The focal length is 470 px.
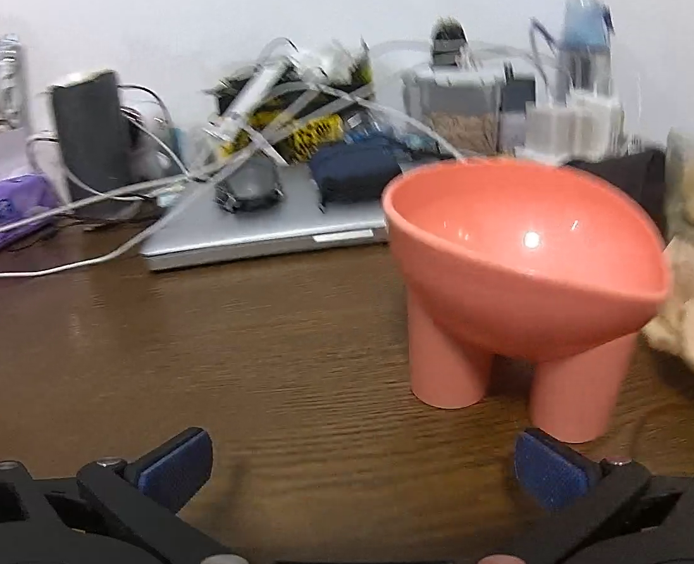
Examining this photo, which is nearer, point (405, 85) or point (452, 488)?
point (452, 488)

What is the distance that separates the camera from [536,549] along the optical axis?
0.060m

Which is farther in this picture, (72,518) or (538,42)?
(538,42)

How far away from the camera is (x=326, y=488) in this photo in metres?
0.182

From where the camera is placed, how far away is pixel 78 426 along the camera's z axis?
0.716 feet

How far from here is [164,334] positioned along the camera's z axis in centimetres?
29.3

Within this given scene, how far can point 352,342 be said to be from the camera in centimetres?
27.2

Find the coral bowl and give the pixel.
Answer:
[524,272]

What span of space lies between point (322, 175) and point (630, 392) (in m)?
0.332

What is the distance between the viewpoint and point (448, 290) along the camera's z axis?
167 mm

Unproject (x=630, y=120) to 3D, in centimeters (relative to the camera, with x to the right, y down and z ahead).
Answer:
(49.7, -30.0, 69.4)

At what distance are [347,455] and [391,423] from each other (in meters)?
0.028

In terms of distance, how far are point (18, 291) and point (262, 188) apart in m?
0.263

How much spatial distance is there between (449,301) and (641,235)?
0.111 metres

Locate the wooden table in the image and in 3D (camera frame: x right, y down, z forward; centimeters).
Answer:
[163,354], at (-11.3, 4.3, 27.3)

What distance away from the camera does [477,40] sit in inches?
25.61

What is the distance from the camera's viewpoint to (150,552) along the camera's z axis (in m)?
0.063

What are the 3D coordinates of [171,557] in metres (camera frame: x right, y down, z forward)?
(-0.028, 0.042, 0.060)

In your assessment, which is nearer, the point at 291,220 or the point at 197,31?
the point at 291,220
